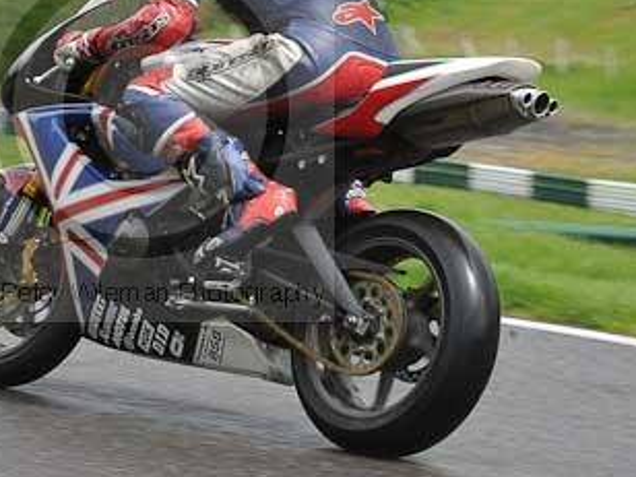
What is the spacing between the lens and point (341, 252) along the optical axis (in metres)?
13.1

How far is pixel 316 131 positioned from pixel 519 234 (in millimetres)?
14562

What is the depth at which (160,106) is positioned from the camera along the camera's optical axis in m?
13.4

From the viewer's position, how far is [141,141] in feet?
44.7

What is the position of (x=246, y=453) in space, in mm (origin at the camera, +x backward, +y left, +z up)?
(-13013, 221, -666)

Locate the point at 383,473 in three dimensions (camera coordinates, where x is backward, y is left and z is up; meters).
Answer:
(-12.61, -0.19, -0.71)

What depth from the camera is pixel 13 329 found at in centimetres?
1483

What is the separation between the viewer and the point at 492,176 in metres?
40.7

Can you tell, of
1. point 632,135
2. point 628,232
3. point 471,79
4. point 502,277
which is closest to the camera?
point 471,79

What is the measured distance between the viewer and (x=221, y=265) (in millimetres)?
13387

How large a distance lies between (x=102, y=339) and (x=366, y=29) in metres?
1.63

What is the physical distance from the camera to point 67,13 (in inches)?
584

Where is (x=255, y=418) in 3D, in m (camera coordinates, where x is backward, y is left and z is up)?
(-14.36, 0.22, -0.62)

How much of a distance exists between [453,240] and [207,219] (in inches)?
51.7

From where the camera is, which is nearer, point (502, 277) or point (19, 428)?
point (19, 428)

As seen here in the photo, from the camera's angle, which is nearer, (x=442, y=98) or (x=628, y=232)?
(x=442, y=98)

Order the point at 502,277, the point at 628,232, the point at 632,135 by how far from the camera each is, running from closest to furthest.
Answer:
the point at 502,277 < the point at 628,232 < the point at 632,135

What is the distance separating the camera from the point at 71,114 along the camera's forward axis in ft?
47.6

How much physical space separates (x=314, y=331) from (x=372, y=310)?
0.40 m

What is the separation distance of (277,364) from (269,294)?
0.97 feet

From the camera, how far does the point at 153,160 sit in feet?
45.5

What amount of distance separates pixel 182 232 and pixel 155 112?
523 millimetres

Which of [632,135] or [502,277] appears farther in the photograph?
[632,135]
